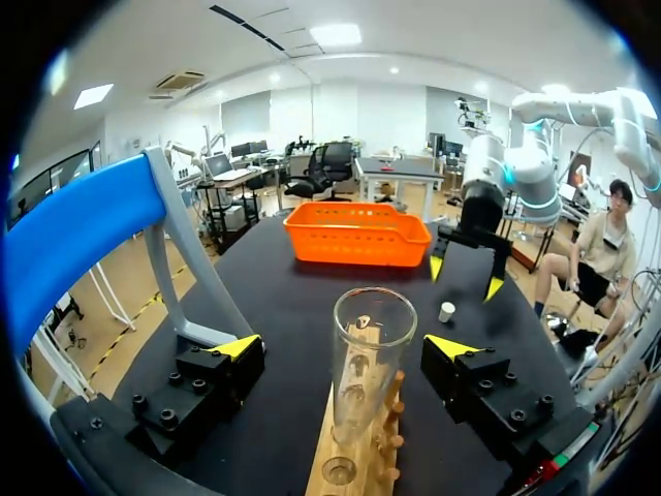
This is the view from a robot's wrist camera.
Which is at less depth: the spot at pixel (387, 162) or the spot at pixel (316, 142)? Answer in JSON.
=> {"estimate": "spot at pixel (387, 162)"}
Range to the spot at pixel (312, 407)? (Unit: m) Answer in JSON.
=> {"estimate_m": 0.20}
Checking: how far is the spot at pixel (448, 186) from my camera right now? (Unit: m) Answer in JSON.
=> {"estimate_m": 4.31}
